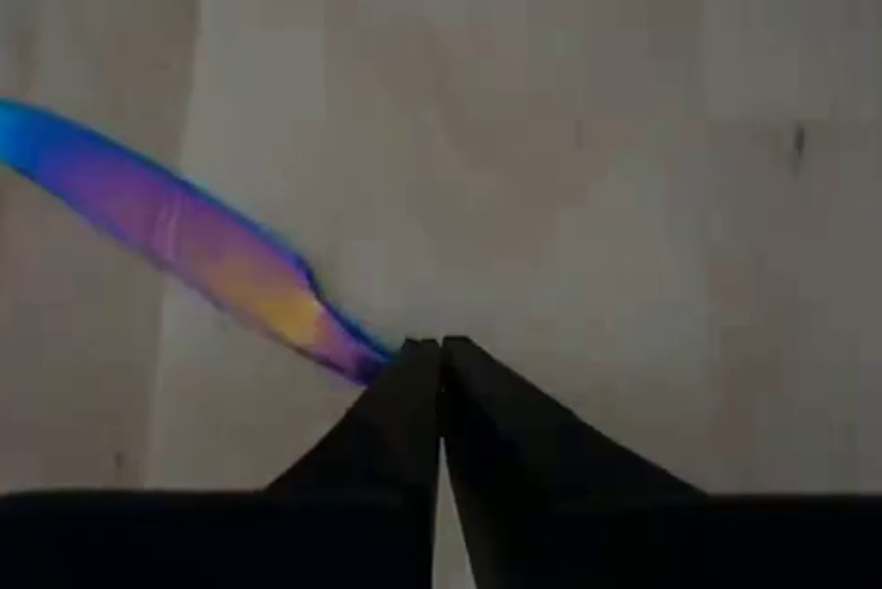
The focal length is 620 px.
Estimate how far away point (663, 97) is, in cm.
15.0
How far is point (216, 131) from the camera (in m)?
0.154
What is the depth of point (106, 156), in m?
0.148
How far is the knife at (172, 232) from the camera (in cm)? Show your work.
Actual size ≈ 2.1 cm
Endpoints: (152, 264), (200, 189)
Size in the image = √((200 - 152)² + (264 - 189)²) = 89 px
Depth = focal length × actual size / size in the image = 620 × 2.1 / 89 = 14.6 cm
